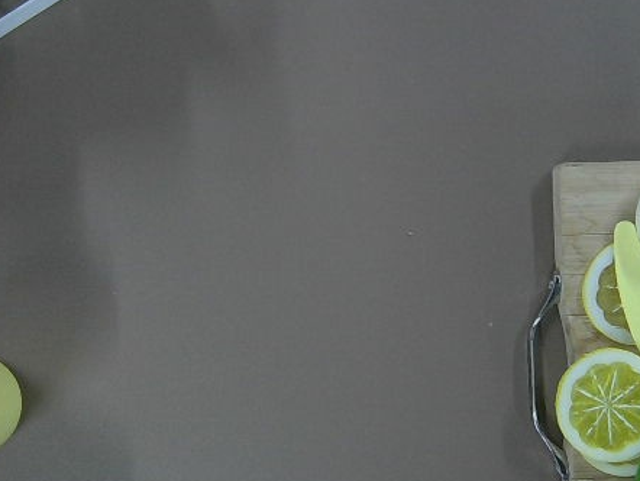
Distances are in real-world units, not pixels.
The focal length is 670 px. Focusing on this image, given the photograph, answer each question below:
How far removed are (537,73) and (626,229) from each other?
10.4 cm

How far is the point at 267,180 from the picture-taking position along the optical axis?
0.395 metres

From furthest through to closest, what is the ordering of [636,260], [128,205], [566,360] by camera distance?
[128,205] > [566,360] > [636,260]

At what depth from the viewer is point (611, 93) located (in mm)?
380

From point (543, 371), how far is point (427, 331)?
0.070 metres

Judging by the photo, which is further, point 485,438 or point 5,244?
point 5,244

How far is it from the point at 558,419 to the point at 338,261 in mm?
147

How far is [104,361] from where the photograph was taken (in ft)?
1.307

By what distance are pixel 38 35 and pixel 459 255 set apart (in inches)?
11.00

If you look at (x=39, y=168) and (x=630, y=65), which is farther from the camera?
(x=39, y=168)

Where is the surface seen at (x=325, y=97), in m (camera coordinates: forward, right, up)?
(0.394, 0.003, 0.083)

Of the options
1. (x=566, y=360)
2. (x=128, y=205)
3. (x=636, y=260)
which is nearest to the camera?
(x=636, y=260)

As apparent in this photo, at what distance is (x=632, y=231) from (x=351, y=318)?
0.534ft

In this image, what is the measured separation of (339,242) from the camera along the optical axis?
39.0 centimetres

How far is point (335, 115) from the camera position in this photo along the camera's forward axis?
39.3 centimetres

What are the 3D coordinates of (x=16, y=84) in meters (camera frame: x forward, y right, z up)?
(0.410, -0.177, 0.092)

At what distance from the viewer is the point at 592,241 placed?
363mm

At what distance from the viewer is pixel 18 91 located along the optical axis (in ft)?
1.343

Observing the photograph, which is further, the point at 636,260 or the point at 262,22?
the point at 262,22

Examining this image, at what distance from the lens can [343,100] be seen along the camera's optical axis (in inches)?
15.46

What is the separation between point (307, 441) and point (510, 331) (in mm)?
131

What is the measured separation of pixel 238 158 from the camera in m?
0.397

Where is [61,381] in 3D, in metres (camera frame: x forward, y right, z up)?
(0.400, -0.147, -0.081)
